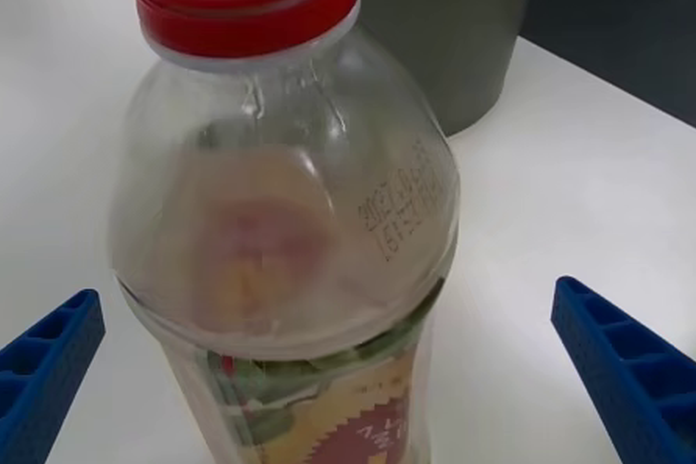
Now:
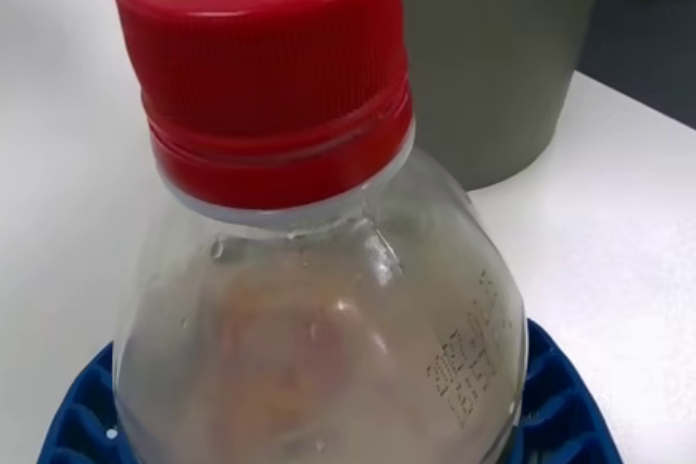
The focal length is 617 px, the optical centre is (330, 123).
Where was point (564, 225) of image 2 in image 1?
[503, 176]
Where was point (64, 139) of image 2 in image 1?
[31, 91]
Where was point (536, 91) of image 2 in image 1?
[479, 48]
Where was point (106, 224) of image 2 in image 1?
[69, 169]
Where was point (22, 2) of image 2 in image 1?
out of view
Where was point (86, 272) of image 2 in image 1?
[48, 212]
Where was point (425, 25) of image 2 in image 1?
out of view
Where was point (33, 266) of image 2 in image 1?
out of view
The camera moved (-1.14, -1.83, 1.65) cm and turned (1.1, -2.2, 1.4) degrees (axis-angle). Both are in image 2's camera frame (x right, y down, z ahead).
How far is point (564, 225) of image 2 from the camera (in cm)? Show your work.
Match in image 1: (503, 176)
Lens distortion: small
Without the rotation = (503, 176) rotated by (-1.1, 2.2, -1.4) degrees = (531, 184)
Disparity in y = 184 − 225 = -41 px
Pixels from centre = 184 − 123 = 61 px
Depth = (focal length × move down − pixels from centre × move ahead) ÷ disparity = (617 × (-1.83) − 61 × 1.65) ÷ (-41) = (-1129.11 − 100.65) ÷ (-41) = -1229.76 ÷ (-41) = 30.0 cm
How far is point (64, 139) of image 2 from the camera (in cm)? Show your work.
Match in image 1: (31, 91)
Lens distortion: small
Without the rotation = (31, 91) rotated by (-1.1, 2.2, -1.4) degrees = (59, 110)
Disparity in y = 110 − 139 = -29 px
Pixels from centre = 110 − 123 = -13 px
Depth = (focal length × move down − pixels from centre × move ahead) ÷ disparity = (617 × (-1.83) − (-13) × 1.65) ÷ (-29) = (-1129.11 − (-21.45)) ÷ (-29) = -1107.66 ÷ (-29) = 38.2 cm
